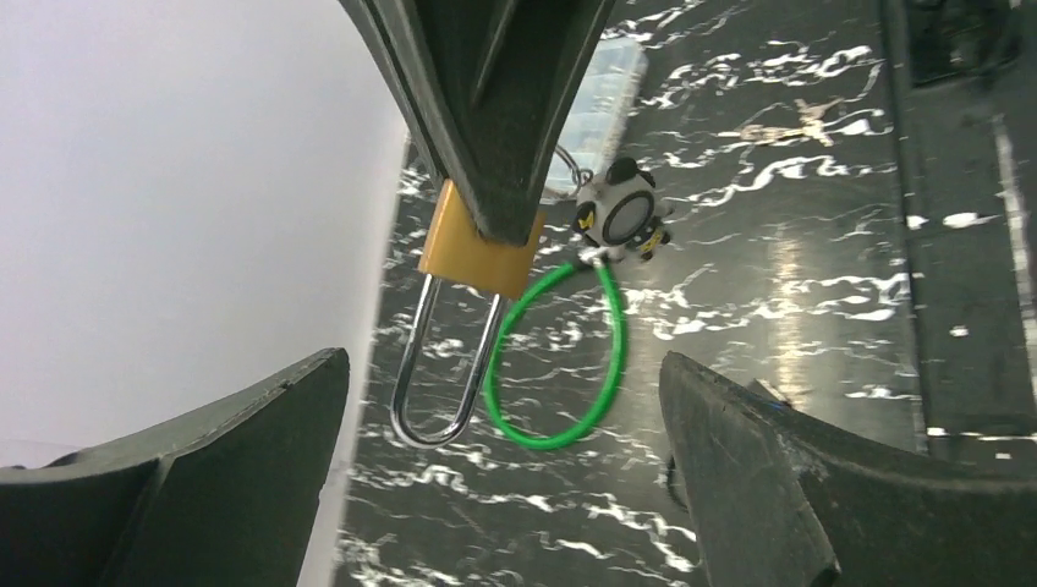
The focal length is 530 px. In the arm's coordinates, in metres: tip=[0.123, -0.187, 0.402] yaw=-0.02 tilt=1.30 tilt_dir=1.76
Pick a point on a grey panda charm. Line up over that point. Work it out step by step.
Grey panda charm: pixel (620, 210)
Where the gripper would land: (786, 449)
Offset right in the image ~ 0.027 m, ignoring height (the point only appears left of the landing spot because of the viewpoint)
Offset up in the image ~ 0.053 m
Image right, in the arm's axes = (cos(yaw), sin(yaw)) = (cos(-0.02), sin(-0.02)) = (1.000, -0.020)
Image up, in the arm's axes = (-sin(yaw), cos(yaw)) = (0.020, 1.000)
Move = offset right * image right + offset up * image up = 0.027 * (1.000, -0.020) + 0.053 * (0.020, 1.000) = (0.028, 0.052) m
Target = tip + move = (0.123, -0.187) + (0.028, 0.052) = (0.151, -0.135) m
Distance to move = sqrt(0.028**2 + 0.052**2) = 0.059 m
Lined up before the move (within 0.02 m)? 0.059 >= 0.02, so no
